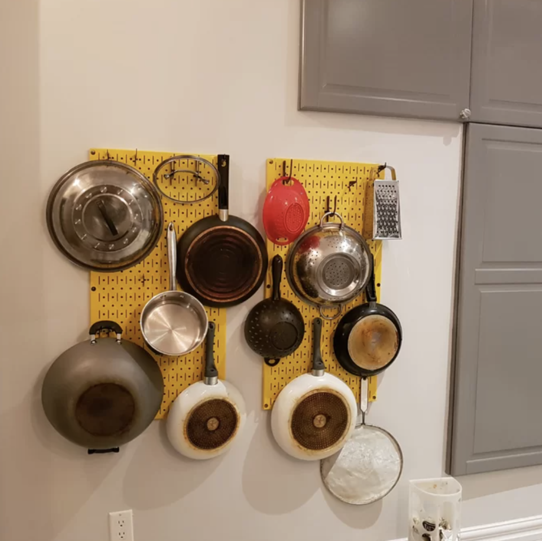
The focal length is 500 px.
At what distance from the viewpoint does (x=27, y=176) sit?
1391mm

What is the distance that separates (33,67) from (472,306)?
1571mm

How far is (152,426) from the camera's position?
61.0 inches

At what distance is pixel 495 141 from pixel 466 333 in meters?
0.68

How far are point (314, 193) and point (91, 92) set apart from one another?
73cm

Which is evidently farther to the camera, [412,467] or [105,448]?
[412,467]

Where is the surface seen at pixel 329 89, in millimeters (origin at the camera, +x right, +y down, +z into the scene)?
(184, -567, 1558)

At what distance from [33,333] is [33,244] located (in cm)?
26

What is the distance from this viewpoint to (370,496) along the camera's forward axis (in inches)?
67.9

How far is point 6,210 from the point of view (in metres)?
1.39

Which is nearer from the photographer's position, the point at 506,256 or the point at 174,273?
the point at 174,273

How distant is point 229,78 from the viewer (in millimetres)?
1518

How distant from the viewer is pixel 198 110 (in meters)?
1.50

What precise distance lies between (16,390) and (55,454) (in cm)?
23

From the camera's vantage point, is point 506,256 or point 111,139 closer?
point 111,139

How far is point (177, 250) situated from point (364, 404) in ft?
2.72

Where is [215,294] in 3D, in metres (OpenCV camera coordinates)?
(-0.17, 0.07, 1.52)

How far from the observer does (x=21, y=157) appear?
138cm

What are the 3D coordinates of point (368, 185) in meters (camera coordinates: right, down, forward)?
(0.32, -0.28, 1.64)

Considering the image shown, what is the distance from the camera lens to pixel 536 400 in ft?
6.08

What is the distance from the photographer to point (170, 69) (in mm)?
1469
